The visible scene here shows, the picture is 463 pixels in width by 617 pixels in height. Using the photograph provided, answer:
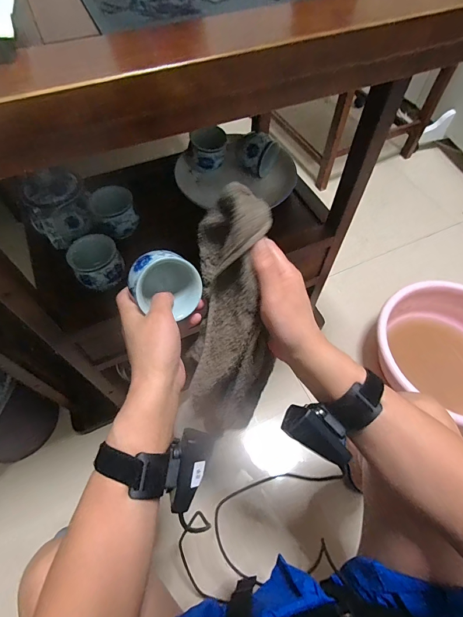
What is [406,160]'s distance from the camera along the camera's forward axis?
4.108 ft

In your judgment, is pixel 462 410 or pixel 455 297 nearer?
pixel 455 297

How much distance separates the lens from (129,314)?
324 mm

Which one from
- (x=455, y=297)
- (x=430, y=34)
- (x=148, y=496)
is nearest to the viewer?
(x=148, y=496)

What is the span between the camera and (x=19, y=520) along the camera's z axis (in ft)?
2.41

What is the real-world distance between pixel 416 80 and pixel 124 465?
155.4 cm

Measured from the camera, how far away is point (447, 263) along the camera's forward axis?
1136 mm

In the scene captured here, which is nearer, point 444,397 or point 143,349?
point 143,349

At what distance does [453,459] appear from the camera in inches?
11.44

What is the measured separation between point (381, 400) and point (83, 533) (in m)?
0.27

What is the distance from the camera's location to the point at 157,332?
30.2 cm

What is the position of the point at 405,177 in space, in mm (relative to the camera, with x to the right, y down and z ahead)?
(642, -483, 1225)

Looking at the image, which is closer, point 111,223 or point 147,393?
point 147,393

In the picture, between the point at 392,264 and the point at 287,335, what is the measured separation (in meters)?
1.10

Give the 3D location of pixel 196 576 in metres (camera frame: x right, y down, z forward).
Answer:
(-0.068, 0.519, 0.643)

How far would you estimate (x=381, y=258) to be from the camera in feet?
4.11

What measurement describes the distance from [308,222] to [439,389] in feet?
2.46

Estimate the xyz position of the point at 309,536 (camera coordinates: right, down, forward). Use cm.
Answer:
(21.8, 63.3, 92.2)

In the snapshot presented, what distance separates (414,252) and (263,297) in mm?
1094

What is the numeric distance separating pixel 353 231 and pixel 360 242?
0.161ft

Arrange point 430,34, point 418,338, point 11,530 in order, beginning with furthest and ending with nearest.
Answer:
point 418,338, point 11,530, point 430,34

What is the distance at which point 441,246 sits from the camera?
1133mm

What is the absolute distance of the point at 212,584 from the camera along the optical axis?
0.64 metres
